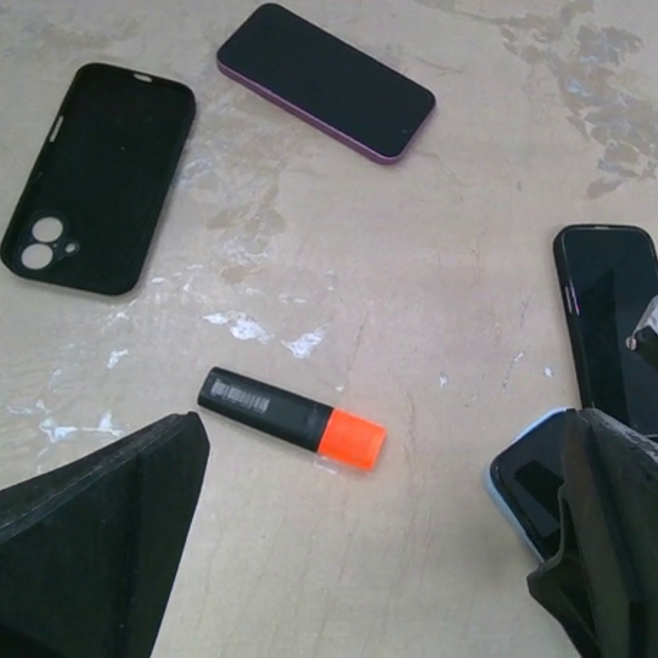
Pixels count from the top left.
Q: I want to know how far the orange-capped black highlighter at (294, 419) is from the purple-edged phone at (326, 79). Give it in mm.
A: 238
Q: Is the purple-edged phone nearer to the camera than the black phone case, or the other way round?
A: black phone case
Q: How far from the camera would you say the orange-capped black highlighter is, in mm?
A: 343
Q: What is the longest dimension of the purple-edged phone, in mm?
A: 145
